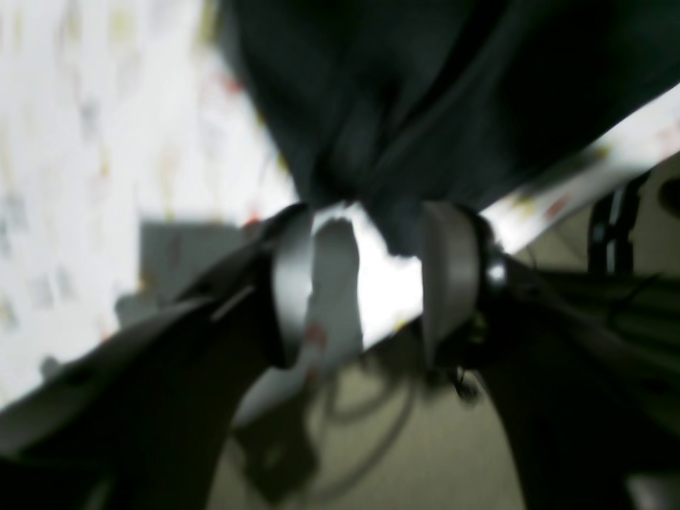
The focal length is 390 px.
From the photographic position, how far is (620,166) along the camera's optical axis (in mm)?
186

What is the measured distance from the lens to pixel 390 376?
2.752 ft

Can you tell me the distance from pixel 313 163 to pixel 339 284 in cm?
5.9

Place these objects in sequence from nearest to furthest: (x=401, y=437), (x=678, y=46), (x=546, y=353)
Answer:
(x=546, y=353) → (x=678, y=46) → (x=401, y=437)

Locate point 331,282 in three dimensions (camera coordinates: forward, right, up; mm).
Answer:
(191, -3, -13)

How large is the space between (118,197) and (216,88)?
6.7 centimetres

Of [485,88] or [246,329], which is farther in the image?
[485,88]

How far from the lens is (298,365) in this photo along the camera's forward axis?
192 millimetres

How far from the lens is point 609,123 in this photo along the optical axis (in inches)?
6.85

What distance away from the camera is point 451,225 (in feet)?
0.291

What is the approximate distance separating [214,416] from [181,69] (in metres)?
0.160

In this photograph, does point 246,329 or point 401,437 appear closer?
point 246,329

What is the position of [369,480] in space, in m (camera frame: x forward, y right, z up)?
(0.845, 0.067, -0.502)

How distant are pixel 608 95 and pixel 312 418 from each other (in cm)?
81.4

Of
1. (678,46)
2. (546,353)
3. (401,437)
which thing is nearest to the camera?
(546,353)

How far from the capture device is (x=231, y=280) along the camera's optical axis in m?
0.087

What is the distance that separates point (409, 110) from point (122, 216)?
0.460 feet

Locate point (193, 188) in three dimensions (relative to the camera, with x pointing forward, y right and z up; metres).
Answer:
(0.186, -0.067, 0.031)

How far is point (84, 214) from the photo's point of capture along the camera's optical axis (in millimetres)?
185

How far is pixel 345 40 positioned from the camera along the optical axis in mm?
173

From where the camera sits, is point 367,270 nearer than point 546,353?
No

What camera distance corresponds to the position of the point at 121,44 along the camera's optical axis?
180 millimetres

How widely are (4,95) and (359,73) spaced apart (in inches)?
6.13
